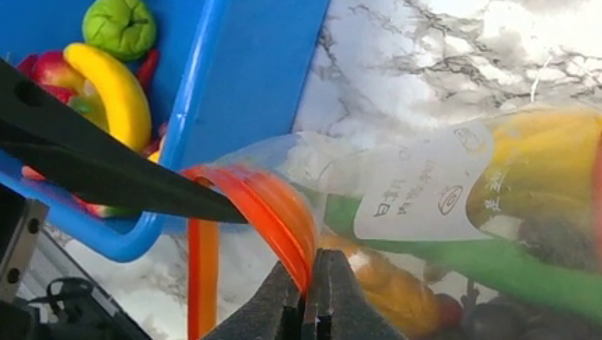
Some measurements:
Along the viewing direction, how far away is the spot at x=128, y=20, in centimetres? 59.3 centimetres.
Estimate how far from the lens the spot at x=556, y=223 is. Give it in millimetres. 273 millimetres.
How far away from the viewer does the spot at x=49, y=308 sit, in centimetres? 63.6 centimetres.
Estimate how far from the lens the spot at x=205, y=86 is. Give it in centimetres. 37.6 centimetres.
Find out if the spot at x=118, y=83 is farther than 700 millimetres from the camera No.
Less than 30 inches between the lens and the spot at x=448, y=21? Yes.
